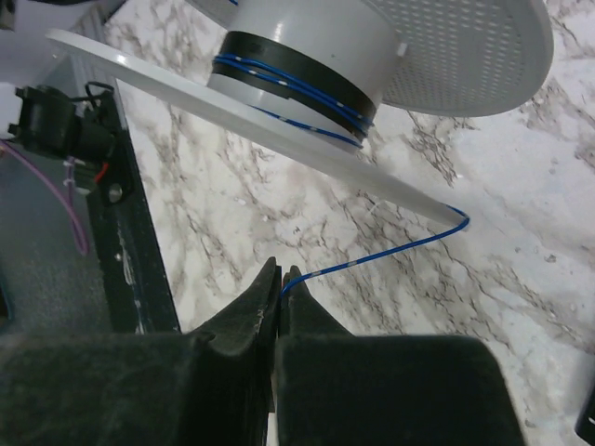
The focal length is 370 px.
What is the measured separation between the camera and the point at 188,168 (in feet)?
1.68

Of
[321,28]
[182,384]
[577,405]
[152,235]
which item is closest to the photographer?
[182,384]

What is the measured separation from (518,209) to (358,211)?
14.8 cm

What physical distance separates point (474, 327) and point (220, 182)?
0.34 metres

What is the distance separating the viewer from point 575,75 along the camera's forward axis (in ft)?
1.02

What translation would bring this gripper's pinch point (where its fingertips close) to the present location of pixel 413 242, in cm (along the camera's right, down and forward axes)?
(11.6, -0.3, 20.8)

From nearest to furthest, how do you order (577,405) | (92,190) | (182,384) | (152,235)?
(182,384), (577,405), (152,235), (92,190)

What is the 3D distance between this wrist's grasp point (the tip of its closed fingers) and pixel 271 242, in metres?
0.29

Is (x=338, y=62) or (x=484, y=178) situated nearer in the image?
(x=338, y=62)

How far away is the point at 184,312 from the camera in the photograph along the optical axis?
484mm

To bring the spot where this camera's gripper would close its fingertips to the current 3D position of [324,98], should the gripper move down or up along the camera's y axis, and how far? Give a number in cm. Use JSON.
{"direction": "up", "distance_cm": 6.9}

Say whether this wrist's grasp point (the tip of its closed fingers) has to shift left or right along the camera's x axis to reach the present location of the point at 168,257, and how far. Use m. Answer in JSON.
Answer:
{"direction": "left", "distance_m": 0.178}

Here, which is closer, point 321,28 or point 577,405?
point 321,28

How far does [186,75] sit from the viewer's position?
21.05 inches

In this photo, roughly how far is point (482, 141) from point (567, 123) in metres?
0.07

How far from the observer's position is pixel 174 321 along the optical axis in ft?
1.61

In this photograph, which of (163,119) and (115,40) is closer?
(163,119)

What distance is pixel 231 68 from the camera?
0.468 ft

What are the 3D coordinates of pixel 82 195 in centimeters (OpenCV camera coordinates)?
(-37.2, -5.1, 61.6)

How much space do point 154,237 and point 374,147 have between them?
13.25 inches

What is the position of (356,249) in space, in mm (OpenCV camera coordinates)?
(59, 25, 384)

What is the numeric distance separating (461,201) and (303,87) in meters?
0.25

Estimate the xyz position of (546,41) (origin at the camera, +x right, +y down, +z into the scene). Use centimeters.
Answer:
(7.6, -5.7, 11.1)

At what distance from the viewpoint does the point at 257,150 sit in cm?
45.8

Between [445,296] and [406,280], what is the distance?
39 mm

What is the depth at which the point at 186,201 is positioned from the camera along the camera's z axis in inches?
19.91

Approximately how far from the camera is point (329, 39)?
0.14 meters
